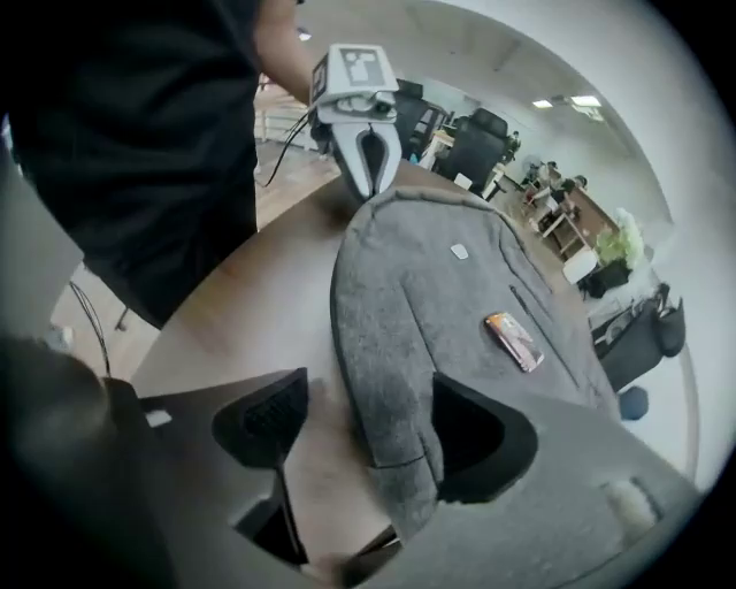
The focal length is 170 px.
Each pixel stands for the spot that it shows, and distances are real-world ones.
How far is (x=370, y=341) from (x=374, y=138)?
238mm

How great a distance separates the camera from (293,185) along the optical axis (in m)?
1.510

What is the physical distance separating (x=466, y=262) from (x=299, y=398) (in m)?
0.222

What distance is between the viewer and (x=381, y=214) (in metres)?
0.211

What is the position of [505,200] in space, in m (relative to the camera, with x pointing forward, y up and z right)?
(2.935, 1.888, 2.972)

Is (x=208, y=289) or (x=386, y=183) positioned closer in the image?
(x=208, y=289)

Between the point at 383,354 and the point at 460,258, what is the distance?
15.9cm

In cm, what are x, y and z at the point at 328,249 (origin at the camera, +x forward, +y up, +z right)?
(20.1, 4.7, -4.6)

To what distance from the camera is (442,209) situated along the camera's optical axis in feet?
0.821

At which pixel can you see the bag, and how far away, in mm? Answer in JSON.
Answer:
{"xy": [443, 288], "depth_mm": 174}

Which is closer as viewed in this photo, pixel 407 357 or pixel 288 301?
pixel 407 357

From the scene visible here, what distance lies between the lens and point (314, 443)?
10.1 cm

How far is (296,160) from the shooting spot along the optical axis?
5.914 ft

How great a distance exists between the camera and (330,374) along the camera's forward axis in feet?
0.430

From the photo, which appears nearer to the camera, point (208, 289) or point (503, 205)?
point (208, 289)

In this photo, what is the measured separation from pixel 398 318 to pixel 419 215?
0.522 ft

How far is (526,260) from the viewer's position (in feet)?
0.768

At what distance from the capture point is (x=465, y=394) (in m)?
0.057
